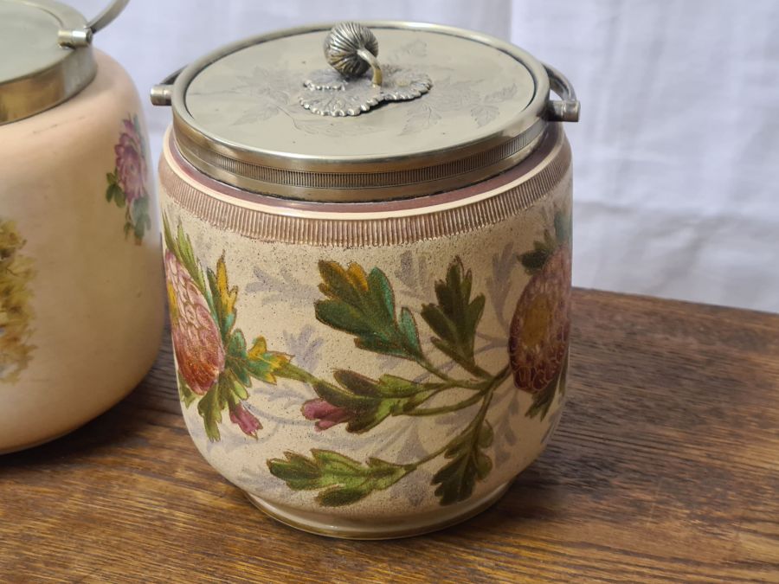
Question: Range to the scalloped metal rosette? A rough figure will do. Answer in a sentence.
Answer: Looking through the camera, the scalloped metal rosette is about 58 centimetres away.

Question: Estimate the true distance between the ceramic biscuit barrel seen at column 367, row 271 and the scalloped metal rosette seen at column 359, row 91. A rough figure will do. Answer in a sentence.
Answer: The ceramic biscuit barrel seen at column 367, row 271 and the scalloped metal rosette seen at column 359, row 91 are 7 centimetres apart.

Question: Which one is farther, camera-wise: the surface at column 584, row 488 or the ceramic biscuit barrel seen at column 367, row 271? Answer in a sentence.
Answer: Of the surface at column 584, row 488 and the ceramic biscuit barrel seen at column 367, row 271, the one sitting further away is the surface at column 584, row 488.

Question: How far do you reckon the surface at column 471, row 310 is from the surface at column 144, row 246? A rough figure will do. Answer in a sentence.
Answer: The real-world distance between the surface at column 471, row 310 and the surface at column 144, row 246 is approximately 16 centimetres.

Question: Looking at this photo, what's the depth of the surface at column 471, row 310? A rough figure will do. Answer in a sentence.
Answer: The camera's distance to the surface at column 471, row 310 comes out to 55 centimetres.

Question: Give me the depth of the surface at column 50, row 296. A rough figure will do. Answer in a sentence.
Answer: The camera's distance to the surface at column 50, row 296 comes out to 63 centimetres.

